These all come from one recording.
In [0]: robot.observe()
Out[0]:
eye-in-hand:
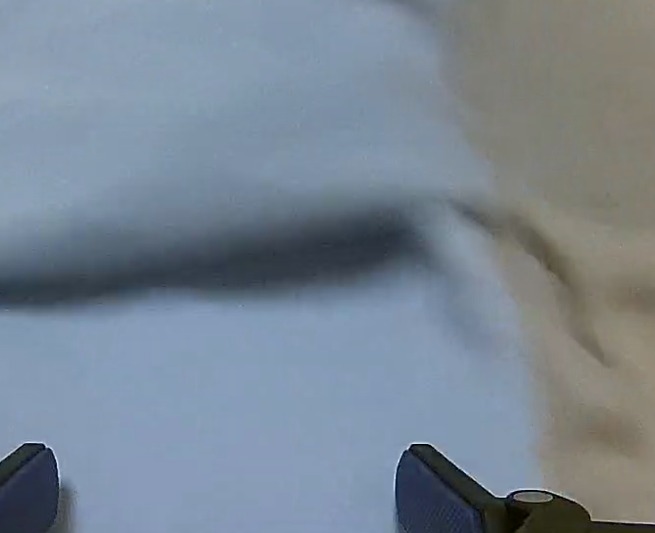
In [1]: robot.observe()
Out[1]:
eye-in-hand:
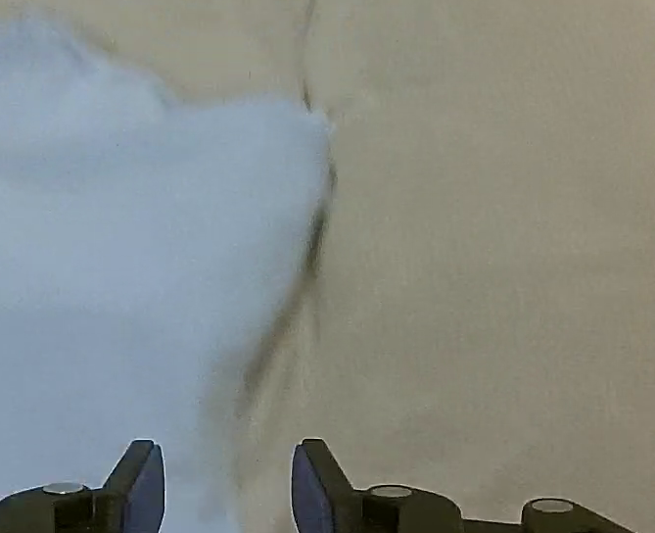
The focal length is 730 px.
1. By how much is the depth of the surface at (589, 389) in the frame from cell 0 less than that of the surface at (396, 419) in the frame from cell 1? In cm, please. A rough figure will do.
4 centimeters
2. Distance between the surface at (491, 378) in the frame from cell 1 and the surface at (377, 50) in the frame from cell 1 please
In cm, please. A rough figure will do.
About 17 centimeters
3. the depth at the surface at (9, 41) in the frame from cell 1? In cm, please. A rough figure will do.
About 29 centimeters
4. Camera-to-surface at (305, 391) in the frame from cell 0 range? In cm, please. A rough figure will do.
About 17 centimeters
